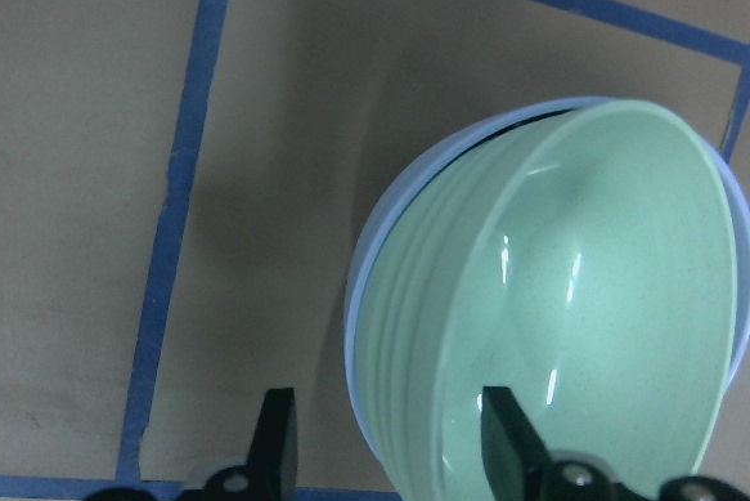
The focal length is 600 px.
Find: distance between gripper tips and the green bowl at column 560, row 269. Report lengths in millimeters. Close to 125 millimeters.
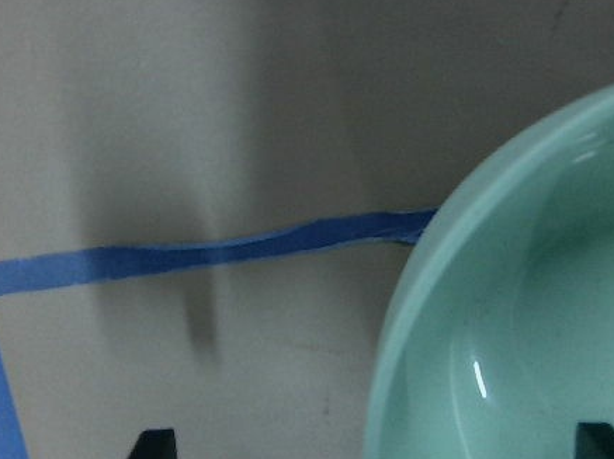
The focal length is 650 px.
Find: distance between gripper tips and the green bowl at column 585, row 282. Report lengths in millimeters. Close to 71 millimeters.
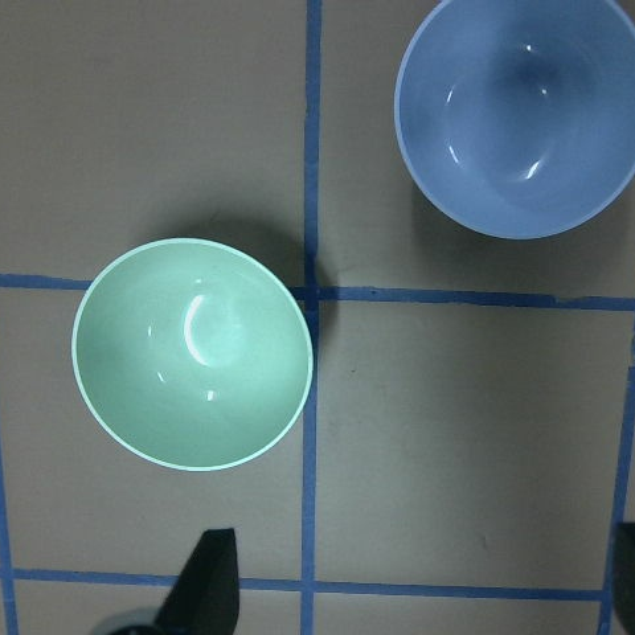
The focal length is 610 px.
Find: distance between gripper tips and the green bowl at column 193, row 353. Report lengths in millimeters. Close to 322 millimeters.
